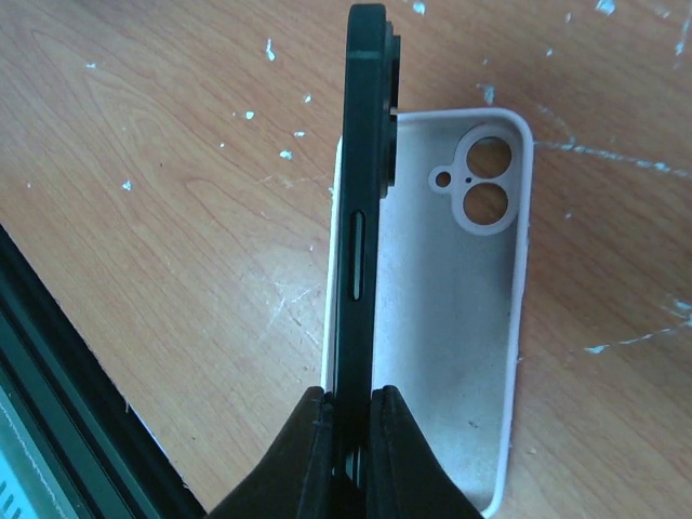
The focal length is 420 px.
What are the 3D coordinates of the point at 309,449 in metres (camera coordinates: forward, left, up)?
(0.064, 0.005, -0.029)

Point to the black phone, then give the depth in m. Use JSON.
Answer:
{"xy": [364, 162], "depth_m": 0.079}

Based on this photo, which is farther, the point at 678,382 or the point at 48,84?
the point at 48,84

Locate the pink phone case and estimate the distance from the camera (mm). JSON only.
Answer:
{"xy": [460, 324], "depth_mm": 166}

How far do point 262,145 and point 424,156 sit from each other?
0.266 feet

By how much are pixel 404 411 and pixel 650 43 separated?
149mm

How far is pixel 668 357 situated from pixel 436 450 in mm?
89

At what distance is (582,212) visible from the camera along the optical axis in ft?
0.488

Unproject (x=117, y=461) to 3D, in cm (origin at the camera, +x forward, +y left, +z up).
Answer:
(24.5, 13.4, -11.9)

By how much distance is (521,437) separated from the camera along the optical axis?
158 mm

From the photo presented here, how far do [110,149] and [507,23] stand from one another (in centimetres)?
22.1

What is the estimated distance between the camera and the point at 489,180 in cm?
16.0

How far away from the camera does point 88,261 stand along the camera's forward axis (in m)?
0.258

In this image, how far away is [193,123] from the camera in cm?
22.2

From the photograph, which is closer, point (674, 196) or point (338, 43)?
point (674, 196)

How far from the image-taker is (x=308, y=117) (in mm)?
194

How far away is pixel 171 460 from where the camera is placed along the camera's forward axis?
23.1 centimetres

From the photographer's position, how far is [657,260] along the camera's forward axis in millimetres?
140

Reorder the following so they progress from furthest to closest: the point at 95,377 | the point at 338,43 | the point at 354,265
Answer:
1. the point at 95,377
2. the point at 338,43
3. the point at 354,265
